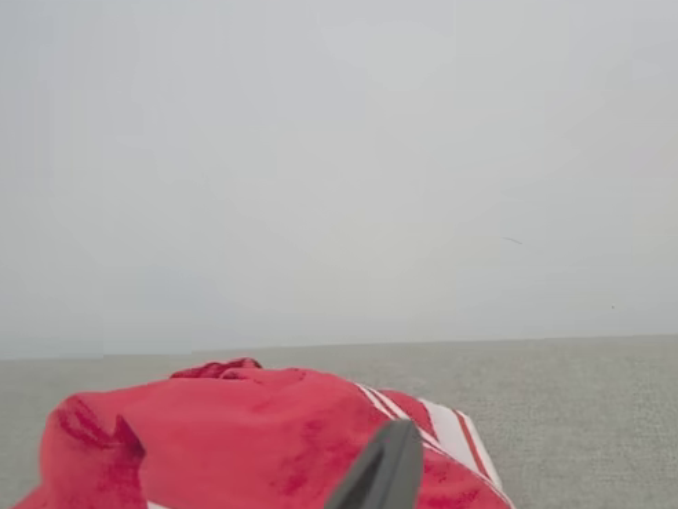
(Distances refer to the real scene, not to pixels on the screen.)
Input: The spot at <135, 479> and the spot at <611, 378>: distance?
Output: 24.5 cm
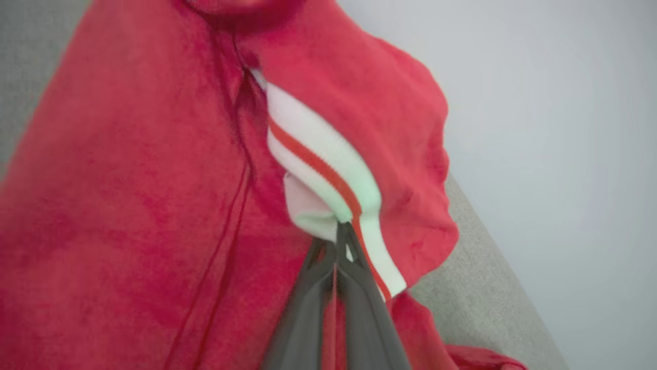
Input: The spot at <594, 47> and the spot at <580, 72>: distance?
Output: 2.1 cm
